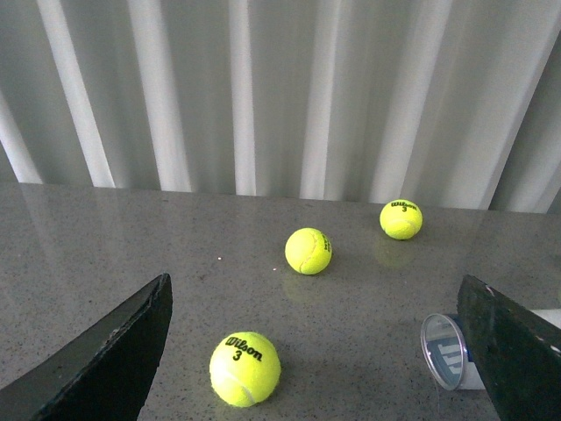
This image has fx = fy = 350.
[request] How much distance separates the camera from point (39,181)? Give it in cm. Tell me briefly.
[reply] In camera coordinates, point (39,181) has a depth of 72.5 cm.
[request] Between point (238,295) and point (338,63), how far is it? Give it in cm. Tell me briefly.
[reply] The distance of point (338,63) from point (238,295) is about 39.6 cm.
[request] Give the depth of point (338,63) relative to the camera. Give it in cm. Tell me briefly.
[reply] Point (338,63) sits 56.6 cm from the camera.
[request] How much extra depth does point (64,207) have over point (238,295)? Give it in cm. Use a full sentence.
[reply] Point (64,207) sits deeper in the scene than point (238,295), by 17.1 cm.
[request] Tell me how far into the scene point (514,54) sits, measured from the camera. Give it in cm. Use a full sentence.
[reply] From the viewpoint of this photo, point (514,54) is 55.8 cm away.
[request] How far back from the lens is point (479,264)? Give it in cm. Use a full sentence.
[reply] As far as I can tell, point (479,264) is 56.3 cm from the camera.
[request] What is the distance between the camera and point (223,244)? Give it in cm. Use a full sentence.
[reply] In this image, the depth of point (223,244) is roughly 57.0 cm.
